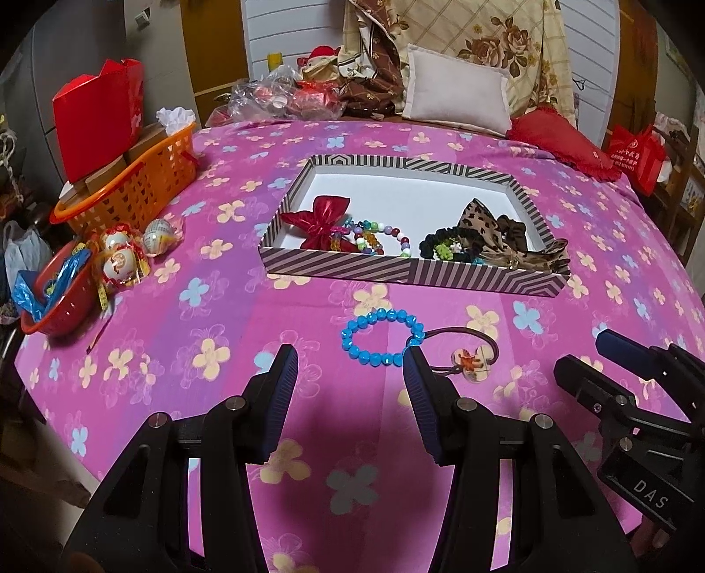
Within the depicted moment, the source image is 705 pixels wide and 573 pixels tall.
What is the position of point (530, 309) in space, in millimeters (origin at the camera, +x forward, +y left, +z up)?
(237, -190, -22)

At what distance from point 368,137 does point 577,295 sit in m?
0.526

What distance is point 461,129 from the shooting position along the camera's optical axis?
0.759 metres

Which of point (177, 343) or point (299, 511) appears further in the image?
point (177, 343)

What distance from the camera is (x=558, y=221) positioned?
34.3 centimetres

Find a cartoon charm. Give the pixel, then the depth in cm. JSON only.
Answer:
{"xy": [473, 361], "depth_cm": 20.0}

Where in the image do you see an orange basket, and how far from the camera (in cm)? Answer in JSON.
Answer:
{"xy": [140, 185], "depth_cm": 32.1}

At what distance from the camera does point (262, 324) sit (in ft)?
0.783

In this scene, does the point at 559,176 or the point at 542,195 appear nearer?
the point at 542,195

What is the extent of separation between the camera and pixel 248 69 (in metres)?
0.876

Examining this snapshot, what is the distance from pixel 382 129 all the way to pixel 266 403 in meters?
0.682

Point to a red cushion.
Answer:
(564, 141)

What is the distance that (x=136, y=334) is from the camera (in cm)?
23.0

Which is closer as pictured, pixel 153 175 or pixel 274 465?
pixel 274 465

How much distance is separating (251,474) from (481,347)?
0.213 meters

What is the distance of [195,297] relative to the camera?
262mm

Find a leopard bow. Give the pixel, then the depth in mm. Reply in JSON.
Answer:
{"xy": [485, 228], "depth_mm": 270}

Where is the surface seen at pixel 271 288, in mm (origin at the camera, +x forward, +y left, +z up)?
(266, 78, 0)

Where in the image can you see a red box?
(94, 119)

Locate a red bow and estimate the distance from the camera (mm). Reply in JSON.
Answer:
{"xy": [319, 220], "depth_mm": 300}

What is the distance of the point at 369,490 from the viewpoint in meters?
0.147

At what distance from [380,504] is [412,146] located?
0.591 m

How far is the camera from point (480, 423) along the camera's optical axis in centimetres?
6.5
